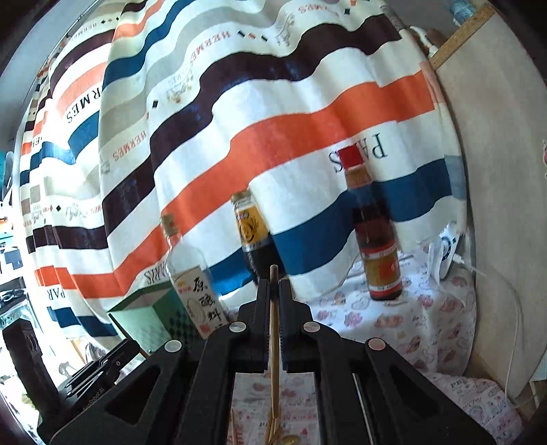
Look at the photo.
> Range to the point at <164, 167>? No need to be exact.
32 centimeters.
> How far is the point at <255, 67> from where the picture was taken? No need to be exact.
24 centimeters.
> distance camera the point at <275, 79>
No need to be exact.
26 centimeters.
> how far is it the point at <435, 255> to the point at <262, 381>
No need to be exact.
38 centimeters.
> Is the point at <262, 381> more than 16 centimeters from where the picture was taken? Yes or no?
Yes.
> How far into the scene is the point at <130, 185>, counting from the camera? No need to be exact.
35 centimeters.
